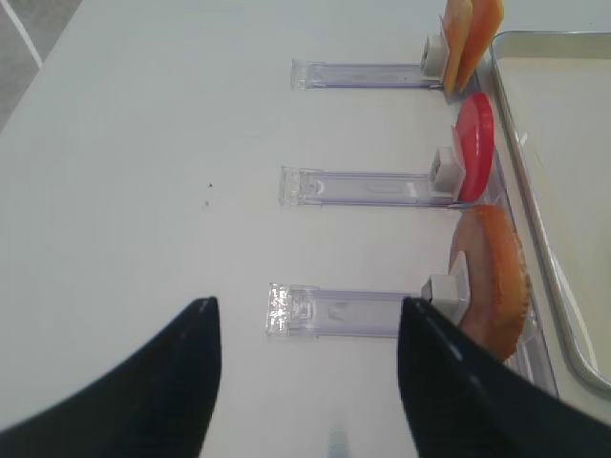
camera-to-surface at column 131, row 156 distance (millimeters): 432
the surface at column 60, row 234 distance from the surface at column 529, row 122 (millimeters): 428
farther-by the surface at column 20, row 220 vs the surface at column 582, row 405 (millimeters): 94
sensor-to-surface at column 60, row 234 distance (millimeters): 382
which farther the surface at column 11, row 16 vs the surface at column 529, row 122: surface at column 11, row 16
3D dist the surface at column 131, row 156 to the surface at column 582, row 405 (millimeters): 401
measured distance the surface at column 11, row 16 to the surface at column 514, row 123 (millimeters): 574
